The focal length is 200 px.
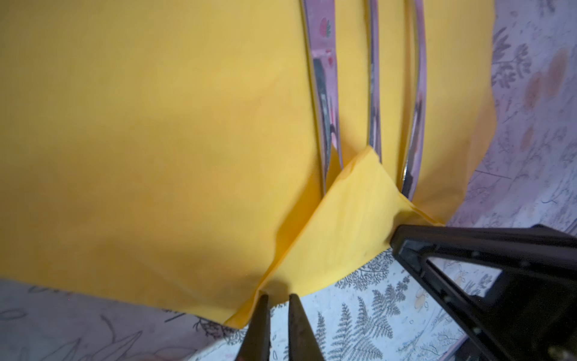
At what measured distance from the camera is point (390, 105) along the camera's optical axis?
0.096 metres

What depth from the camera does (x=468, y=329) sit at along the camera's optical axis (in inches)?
3.88

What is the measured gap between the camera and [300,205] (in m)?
0.089

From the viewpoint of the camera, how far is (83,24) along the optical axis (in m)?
0.049

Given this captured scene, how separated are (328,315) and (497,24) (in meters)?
0.194

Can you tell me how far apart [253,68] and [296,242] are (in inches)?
2.59

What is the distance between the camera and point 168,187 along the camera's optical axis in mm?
64

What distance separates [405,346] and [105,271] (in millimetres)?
224

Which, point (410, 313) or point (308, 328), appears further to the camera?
point (410, 313)

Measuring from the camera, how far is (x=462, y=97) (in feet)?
0.393

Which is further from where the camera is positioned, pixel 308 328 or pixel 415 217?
pixel 415 217

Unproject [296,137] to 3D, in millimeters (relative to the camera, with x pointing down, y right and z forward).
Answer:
(-19, 7, 80)

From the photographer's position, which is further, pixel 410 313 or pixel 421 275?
pixel 410 313

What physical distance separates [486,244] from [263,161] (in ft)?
0.362

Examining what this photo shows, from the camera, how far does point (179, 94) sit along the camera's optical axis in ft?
0.198

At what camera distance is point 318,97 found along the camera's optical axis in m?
0.079

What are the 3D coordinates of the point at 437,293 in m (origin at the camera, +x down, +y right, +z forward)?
(0.052, 0.084, 0.107)

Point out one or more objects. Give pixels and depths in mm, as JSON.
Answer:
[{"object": "napkin", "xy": [156, 140], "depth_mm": 60}, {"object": "utensils", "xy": [373, 93], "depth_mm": 91}]
